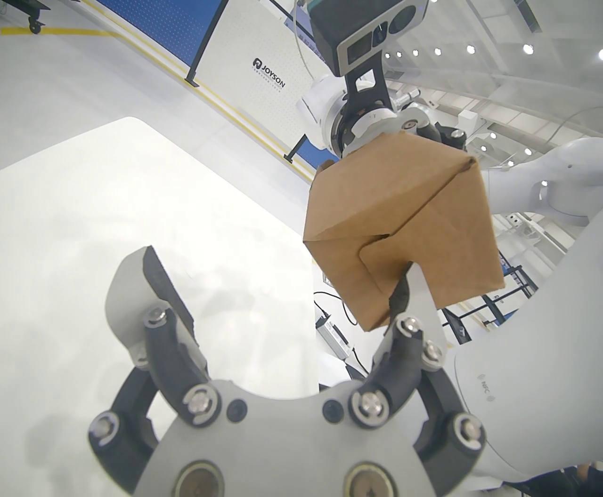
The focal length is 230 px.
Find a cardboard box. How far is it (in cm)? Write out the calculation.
Location: (403, 199)
Edge pixels: (311, 252), (486, 197)
Apparent span = sqrt((486 - 311)**2 + (252 - 197)**2) = 183 px
True span ~ 8.0 cm
Depth = focal length * true span / apparent span = 230 * 8.0 / 183 = 10.1 cm
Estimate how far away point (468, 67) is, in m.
4.353
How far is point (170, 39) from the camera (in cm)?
224.5
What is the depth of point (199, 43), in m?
2.255
